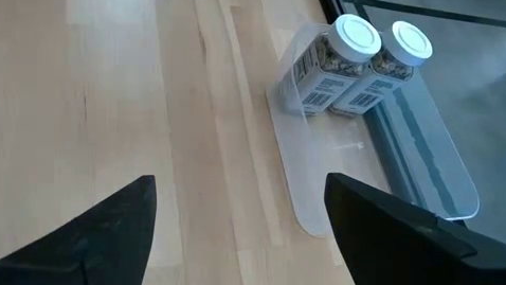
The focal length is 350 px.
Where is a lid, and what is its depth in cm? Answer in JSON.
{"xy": [353, 36], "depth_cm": 28.6}
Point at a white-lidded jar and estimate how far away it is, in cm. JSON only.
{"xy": [404, 52], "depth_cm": 30.7}
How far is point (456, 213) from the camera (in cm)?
30.2
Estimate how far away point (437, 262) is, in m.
0.062
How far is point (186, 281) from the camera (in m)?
0.268
